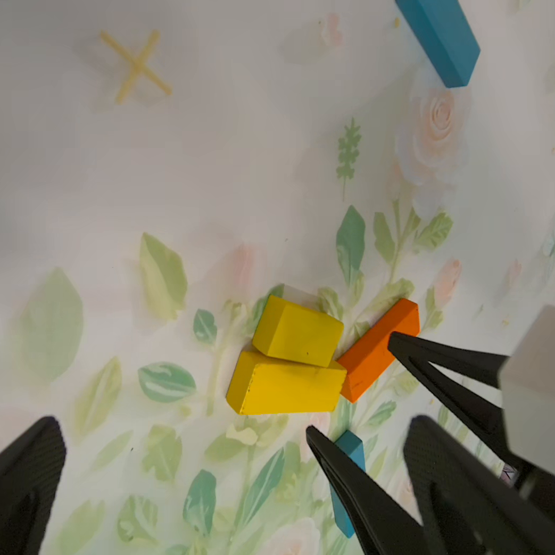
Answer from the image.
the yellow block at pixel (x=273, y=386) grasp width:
3.2cm
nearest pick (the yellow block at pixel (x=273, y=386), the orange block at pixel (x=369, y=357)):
the yellow block
